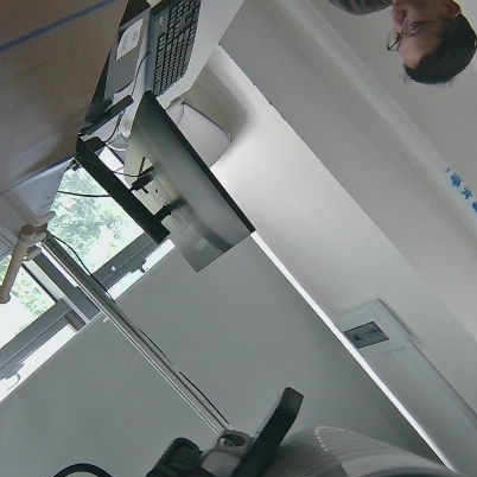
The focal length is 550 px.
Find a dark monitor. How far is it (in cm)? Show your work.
Pixel: (183, 192)
Endpoints: (131, 128), (226, 252)
Size in the image = √((226 − 131)² + (252 − 128)²) = 156 px
True size ≈ 31.7 cm
Distance from the camera = focal length × true size ÷ size in the image = 550 × 31.7 ÷ 156 = 111.8 cm
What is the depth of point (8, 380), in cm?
252.7
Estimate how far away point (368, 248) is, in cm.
245.3
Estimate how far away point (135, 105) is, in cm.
146.2
